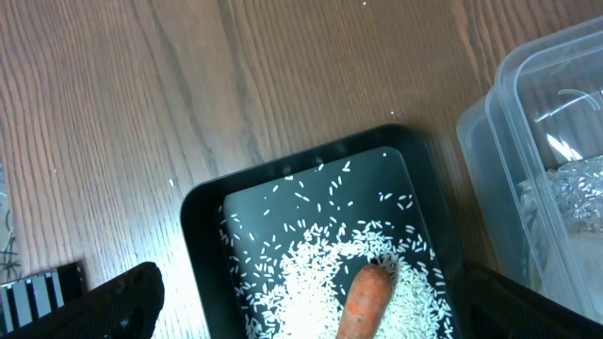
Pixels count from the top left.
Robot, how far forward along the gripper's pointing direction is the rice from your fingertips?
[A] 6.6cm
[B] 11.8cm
[B] 11.8cm
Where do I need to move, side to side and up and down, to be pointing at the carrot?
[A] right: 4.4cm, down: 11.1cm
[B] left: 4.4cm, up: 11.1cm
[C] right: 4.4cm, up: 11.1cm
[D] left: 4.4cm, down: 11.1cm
[A] right: 4.4cm, down: 11.1cm
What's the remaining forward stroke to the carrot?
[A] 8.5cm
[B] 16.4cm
[A] 8.5cm
